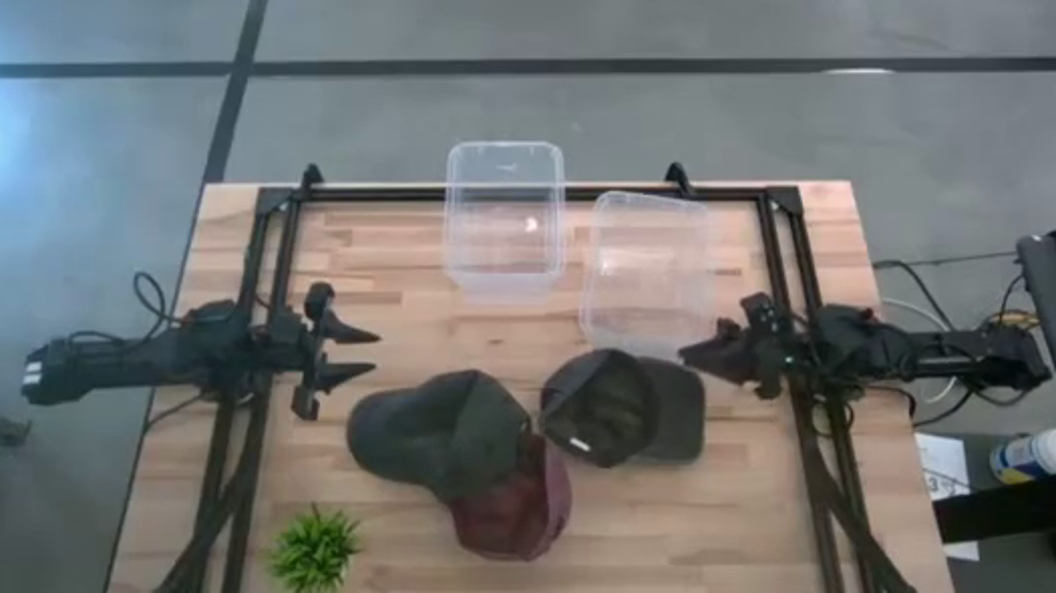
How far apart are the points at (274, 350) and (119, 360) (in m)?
0.22
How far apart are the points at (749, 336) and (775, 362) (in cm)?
10.5
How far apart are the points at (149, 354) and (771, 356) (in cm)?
80.8
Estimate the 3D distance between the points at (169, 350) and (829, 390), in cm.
91.6
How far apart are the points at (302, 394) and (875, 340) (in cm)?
75.7
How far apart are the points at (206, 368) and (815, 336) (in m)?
0.79
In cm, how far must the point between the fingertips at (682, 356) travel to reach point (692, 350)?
2.5
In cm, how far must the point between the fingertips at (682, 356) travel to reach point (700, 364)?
3.1
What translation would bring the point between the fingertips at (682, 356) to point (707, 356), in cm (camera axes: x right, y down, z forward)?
2.5, -0.3, -2.9
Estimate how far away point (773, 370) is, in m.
0.79
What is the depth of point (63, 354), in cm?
85.3
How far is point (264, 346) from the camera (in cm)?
85.3
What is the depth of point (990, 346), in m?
0.85
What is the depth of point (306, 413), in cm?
81.9
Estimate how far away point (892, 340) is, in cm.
85.6
